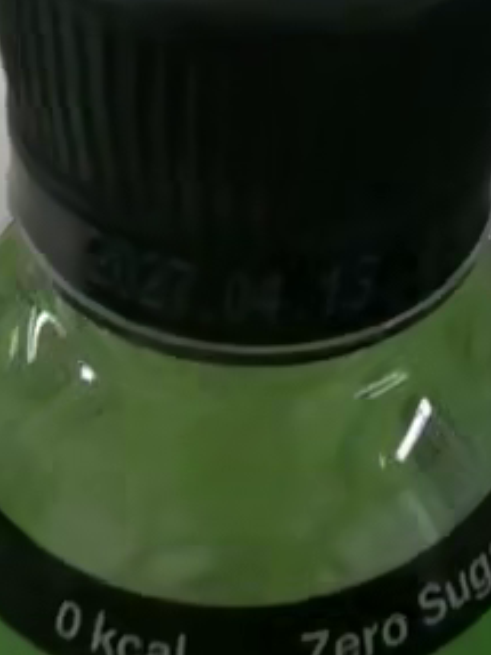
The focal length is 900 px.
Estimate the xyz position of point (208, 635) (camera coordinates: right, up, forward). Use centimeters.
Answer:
(-0.4, -3.2, 9.9)

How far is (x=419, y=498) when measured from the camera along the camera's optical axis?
4.02 inches

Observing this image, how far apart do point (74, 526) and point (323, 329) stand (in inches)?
1.43

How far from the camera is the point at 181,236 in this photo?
80mm

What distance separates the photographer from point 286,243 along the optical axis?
0.08m

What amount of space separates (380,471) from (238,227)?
36 mm

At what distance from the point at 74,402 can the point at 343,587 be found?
3.5cm

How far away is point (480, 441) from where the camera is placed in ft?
0.35

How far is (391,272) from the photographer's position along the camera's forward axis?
86 millimetres

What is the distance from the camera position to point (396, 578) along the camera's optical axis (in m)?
0.10

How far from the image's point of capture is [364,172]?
0.07 metres

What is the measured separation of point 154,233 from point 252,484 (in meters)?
0.03

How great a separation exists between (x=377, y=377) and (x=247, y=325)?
19 mm

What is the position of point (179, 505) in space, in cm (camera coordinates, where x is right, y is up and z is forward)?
(-0.7, -1.8, 9.8)

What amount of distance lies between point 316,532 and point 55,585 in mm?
29

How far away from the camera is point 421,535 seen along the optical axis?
10.2cm

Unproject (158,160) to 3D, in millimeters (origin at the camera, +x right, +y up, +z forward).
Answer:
(-7, 14, 74)

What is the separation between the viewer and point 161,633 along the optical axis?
0.327 feet
